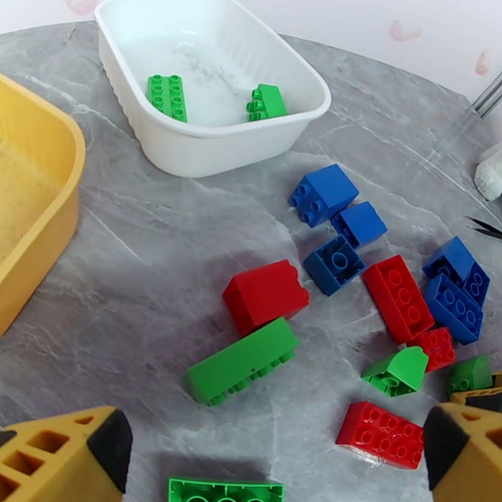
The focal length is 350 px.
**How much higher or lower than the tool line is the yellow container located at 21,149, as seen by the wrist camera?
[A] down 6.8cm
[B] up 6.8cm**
B

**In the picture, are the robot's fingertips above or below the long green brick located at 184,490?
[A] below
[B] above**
B

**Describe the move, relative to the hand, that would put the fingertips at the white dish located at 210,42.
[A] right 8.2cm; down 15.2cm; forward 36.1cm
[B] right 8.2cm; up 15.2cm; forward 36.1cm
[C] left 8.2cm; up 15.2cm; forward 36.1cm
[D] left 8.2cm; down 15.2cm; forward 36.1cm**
C

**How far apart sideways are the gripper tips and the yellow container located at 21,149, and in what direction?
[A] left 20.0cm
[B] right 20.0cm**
A

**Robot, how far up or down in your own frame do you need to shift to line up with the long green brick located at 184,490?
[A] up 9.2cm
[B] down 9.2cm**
B

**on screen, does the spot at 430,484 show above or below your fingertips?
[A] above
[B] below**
B

